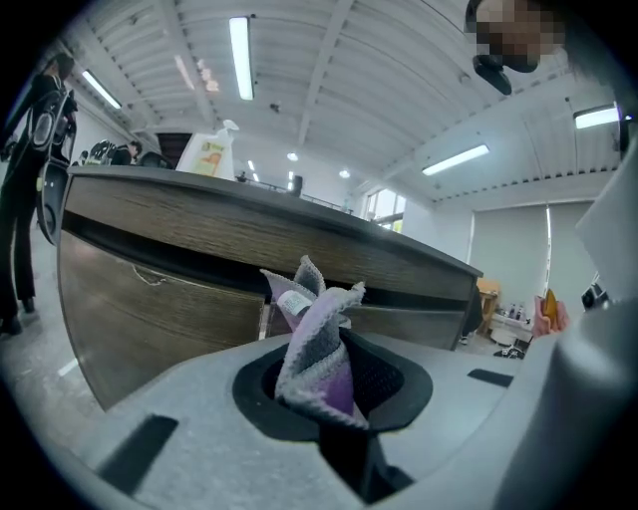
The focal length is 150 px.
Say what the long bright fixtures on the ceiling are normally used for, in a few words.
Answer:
Lighting the room
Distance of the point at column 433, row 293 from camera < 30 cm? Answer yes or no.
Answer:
yes
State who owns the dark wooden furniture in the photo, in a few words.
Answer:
Can't tell from the photo.
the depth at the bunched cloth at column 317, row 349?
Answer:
7.5 cm
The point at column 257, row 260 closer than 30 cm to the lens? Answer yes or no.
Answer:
yes
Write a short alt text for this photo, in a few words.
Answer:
Wrist-camera view of a bright indoor workspace
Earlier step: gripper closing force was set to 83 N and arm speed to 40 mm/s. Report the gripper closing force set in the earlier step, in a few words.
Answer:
83 N
